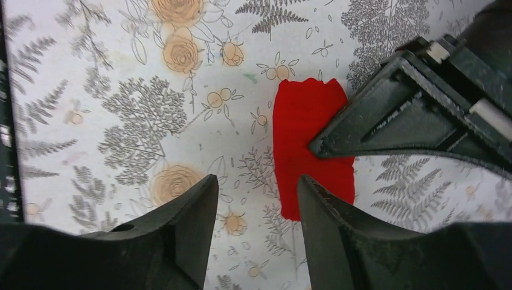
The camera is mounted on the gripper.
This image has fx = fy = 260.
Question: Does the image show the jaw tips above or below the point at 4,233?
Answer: The jaw tips appear above the point at 4,233 in the image.

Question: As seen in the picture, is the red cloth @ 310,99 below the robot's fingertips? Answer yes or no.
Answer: No.

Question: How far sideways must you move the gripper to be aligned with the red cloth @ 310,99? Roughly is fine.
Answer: Estimate: 0.04m right.

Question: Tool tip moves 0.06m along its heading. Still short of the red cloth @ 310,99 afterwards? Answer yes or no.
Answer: yes

